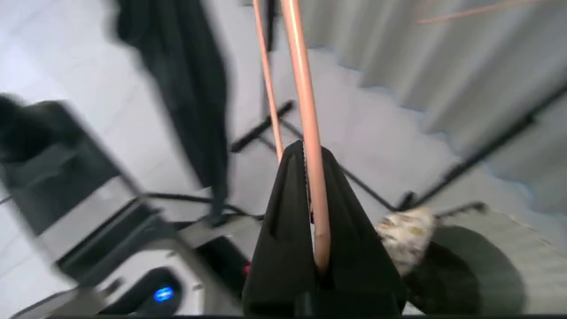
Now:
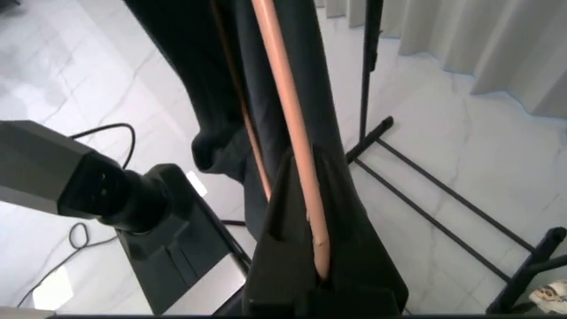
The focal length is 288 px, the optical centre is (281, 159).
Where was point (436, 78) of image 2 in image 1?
[332, 71]
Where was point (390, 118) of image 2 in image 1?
[290, 101]
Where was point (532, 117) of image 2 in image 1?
[400, 109]
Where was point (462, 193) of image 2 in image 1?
[346, 167]
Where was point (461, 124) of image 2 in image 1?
[348, 110]
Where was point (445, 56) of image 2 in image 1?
[339, 52]
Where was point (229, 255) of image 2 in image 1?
[115, 178]
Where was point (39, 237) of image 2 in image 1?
out of view
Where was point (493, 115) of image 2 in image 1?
[373, 105]
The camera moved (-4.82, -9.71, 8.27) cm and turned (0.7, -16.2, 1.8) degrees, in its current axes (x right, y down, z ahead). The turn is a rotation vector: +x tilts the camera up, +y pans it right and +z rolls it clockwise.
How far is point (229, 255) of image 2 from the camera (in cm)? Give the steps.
In image 1: (115, 178)
Lens distortion: small
Without the rotation = (115, 178) rotated by (-0.7, 16.2, -1.8) degrees = (211, 183)
Parallax in y = 183 - 255 = -72 px
Pixels from centre = 183 - 159 = 24 px
Depth = (focal length · move down - pixels from centre · move ahead) / parallax = (288 · (-9.71) - 24 · 8.27) / (-72) = (-2796.48 - 198.48) / (-72) = -2994.96 / (-72) = 41.6 cm
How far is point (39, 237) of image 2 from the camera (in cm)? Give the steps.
In image 1: out of view, so can't triangulate
Depth ≈ 138.6 cm
